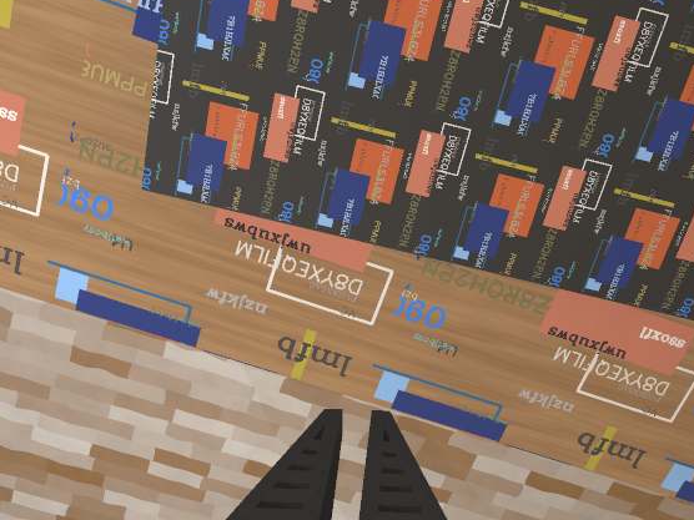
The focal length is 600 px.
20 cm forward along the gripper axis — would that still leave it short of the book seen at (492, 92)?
no

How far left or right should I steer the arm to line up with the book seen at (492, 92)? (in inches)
right 1.6 in

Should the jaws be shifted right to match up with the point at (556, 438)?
yes

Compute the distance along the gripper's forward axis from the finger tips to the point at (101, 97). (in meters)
around 0.126 m

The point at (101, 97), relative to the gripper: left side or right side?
left

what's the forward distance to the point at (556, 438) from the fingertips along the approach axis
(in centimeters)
around 12.4 cm

